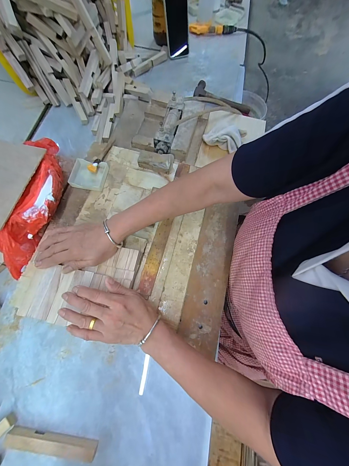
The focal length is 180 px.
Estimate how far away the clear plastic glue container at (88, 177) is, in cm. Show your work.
Edges: (70, 172), (106, 178)
Actual size ≈ 8.6 cm
Size in the image = sqrt((106 - 70)^2 + (178 - 172)^2) = 36 px
Distance from the camera = focal length * actual size / size in the image = 180 * 8.6 / 36 = 43.0 cm
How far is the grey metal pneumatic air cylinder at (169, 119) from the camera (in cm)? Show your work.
Edges: (175, 92), (155, 152)
Actual size ≈ 16.0 cm
Size in the image = sqrt((175 - 155)^2 + (152 - 92)^2) = 63 px
Distance from the camera = focal length * actual size / size in the image = 180 * 16.0 / 63 = 45.7 cm
